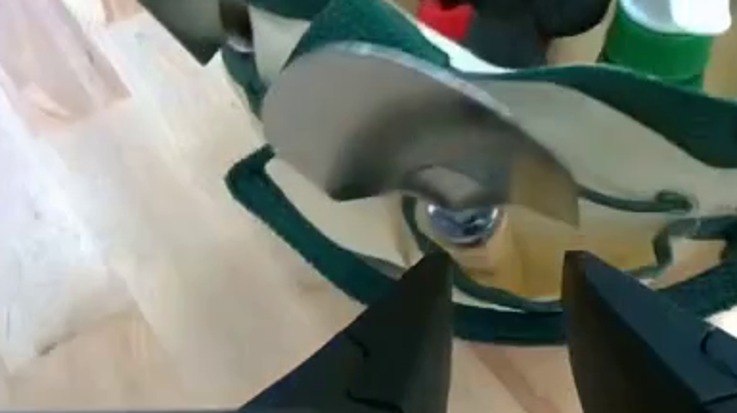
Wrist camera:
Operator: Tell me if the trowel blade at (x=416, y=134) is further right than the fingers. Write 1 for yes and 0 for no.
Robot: 0
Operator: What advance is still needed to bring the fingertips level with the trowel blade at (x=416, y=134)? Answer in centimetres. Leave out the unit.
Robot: 1.7
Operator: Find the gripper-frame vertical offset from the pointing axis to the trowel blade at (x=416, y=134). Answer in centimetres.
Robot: 2.2 up
